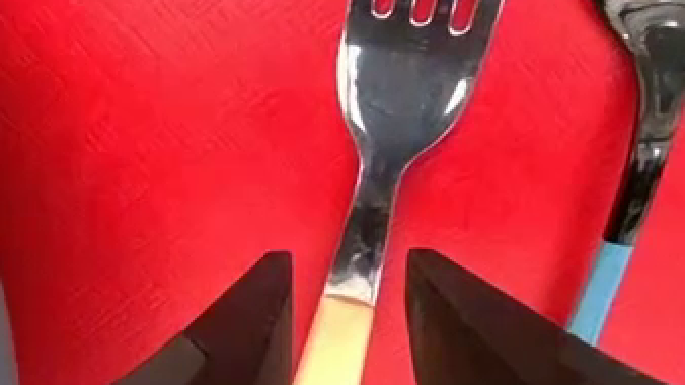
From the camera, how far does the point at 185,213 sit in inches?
4.77

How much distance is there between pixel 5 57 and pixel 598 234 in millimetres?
110

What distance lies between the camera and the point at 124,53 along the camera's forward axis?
11.1 centimetres

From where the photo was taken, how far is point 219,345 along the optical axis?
7.0cm

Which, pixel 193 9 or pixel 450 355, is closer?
pixel 450 355

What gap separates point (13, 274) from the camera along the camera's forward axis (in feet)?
0.424

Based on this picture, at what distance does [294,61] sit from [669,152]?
6.3cm

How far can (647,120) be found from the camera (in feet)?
0.349

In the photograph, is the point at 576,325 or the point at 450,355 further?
the point at 576,325

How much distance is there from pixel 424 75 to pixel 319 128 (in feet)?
0.069

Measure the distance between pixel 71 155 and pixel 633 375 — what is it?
9.8 cm

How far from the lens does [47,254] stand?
12.7 cm

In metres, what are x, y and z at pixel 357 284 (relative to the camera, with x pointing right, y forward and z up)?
(0.002, 0.112, -0.016)

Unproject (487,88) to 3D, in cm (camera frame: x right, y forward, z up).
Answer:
(2.3, 10.9, 1.7)

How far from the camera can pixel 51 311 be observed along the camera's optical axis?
13.2 centimetres

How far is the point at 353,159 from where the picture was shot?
114mm

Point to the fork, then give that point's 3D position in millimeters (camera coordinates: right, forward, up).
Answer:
(412, 59), at (11, 102, 21)

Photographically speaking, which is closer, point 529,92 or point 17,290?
point 529,92
